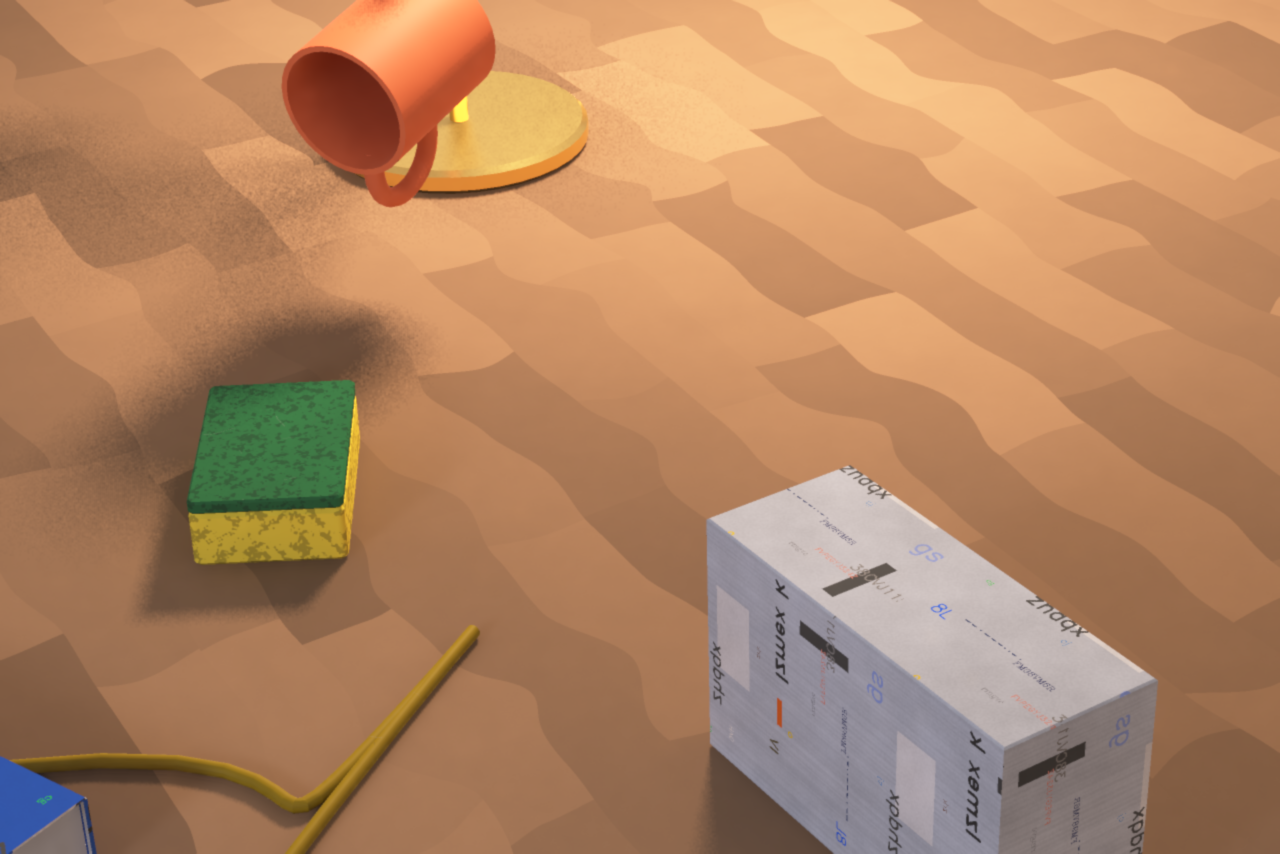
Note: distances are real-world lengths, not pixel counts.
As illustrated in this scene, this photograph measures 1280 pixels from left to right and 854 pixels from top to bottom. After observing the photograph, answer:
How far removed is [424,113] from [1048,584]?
1.225ft

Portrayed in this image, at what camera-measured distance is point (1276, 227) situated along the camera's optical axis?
1.342 meters

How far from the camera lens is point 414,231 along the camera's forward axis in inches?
53.74

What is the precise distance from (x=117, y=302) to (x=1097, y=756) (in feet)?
2.126

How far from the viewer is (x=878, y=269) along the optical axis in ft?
4.307

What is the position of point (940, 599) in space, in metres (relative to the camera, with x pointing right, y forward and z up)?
(0.102, 0.876, -0.059)

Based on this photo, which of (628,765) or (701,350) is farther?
(701,350)

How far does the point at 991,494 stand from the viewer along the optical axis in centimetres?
112.5

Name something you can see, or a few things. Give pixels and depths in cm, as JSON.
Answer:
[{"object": "mug", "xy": [410, 68], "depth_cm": 120.0}, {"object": "sponge", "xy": [275, 473], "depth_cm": 109.4}]

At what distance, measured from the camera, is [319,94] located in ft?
4.084

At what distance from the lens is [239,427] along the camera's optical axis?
3.702 ft

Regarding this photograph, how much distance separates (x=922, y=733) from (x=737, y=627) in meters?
0.107

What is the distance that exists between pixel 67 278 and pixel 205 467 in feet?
0.887

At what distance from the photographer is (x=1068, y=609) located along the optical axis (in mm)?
1047

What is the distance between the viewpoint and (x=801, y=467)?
1148 millimetres

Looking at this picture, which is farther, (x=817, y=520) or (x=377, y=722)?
(x=377, y=722)

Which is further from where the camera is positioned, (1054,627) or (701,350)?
(701,350)

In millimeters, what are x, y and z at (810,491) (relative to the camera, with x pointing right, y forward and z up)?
(62, 938, -23)
